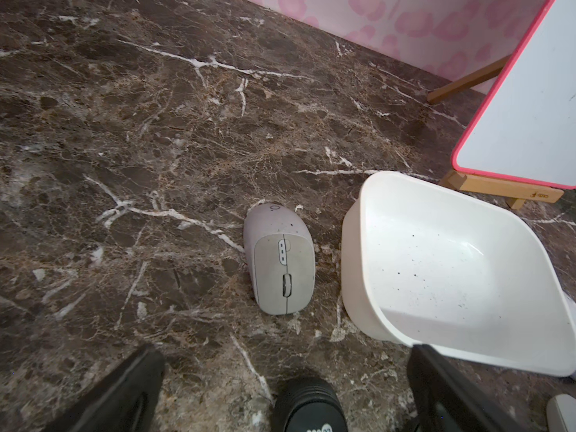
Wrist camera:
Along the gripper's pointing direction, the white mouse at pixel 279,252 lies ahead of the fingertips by 13.2 cm.
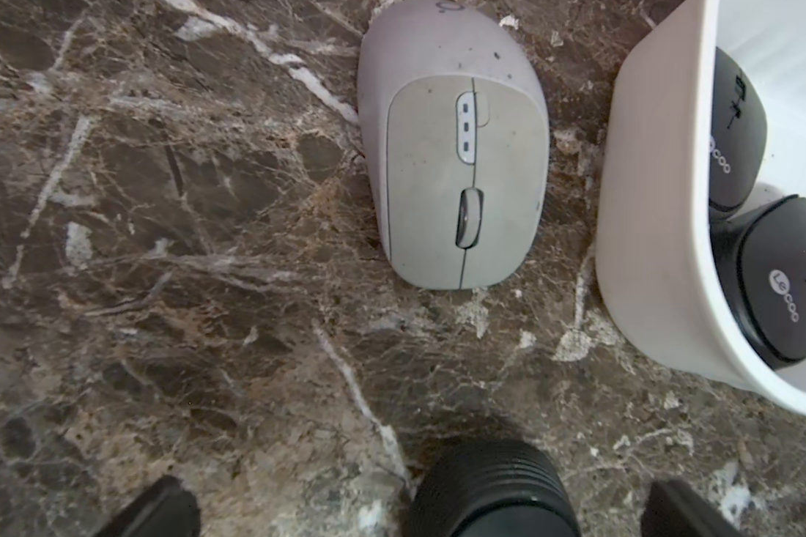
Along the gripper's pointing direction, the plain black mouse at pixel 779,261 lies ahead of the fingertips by 11.1 cm.
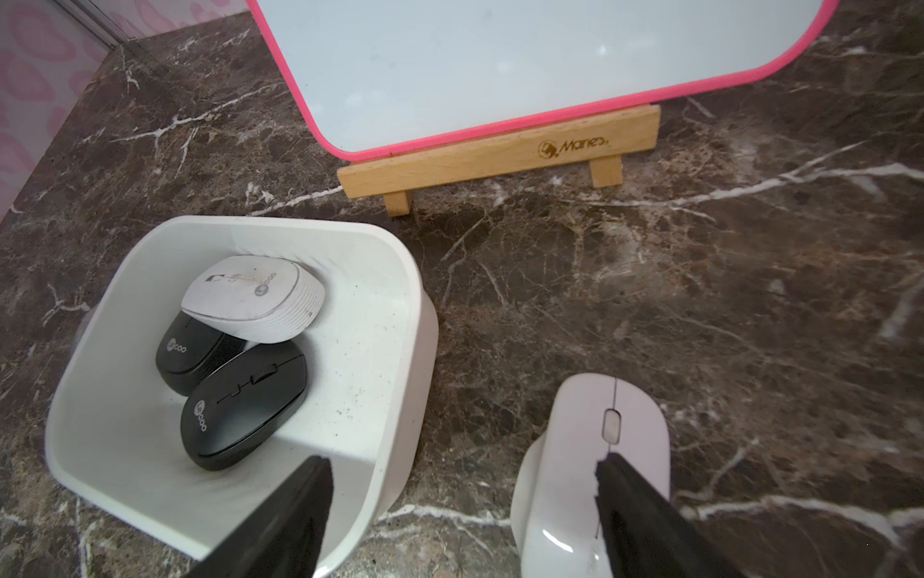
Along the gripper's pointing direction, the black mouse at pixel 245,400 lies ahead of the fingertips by 9.7 cm.
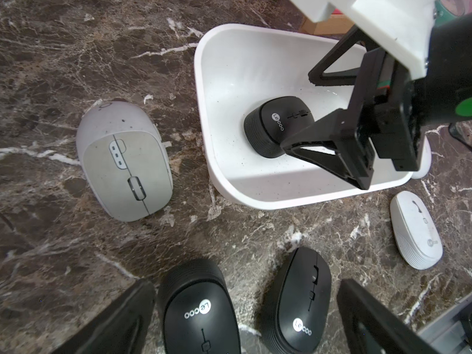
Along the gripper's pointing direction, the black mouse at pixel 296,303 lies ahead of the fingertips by 5.2 cm.
